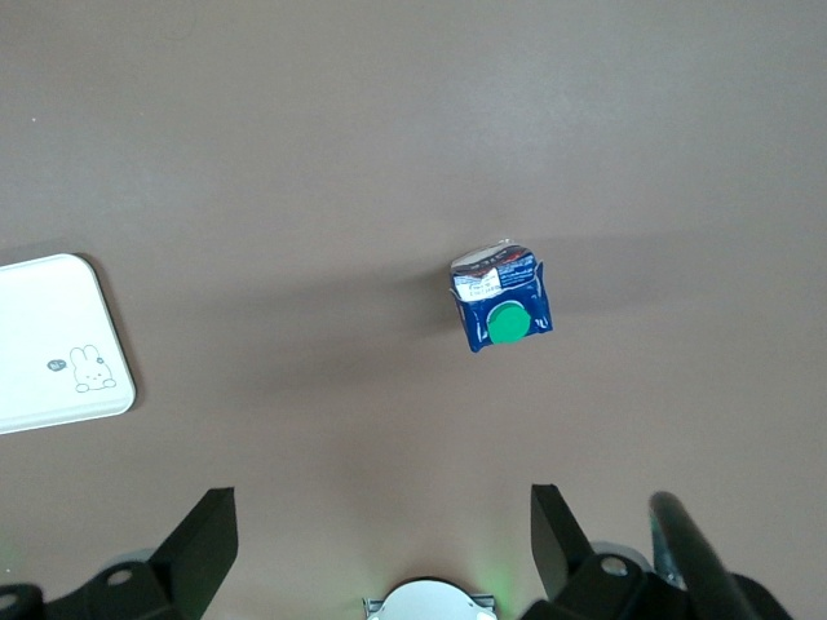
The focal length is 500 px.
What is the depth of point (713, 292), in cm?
57.4
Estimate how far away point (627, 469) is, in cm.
63.7
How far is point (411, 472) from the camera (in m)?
0.664
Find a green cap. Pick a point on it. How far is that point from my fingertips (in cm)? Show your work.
Where the fingertips would meet: pixel (383, 494), depth ≈ 16.4 cm
Green cap: pixel (509, 322), depth ≈ 39.1 cm
Forward = object depth − fingertip depth = 39.1 − 16.4 = 22.7 cm
Right of the fingertips ≈ 8.3 cm
Down from the fingertips ≈ -5.2 cm
Straight-line distance = √(forward² + right² + down²) = √(22.7² + 8.3² + (-5.2)²) = 24.7 cm
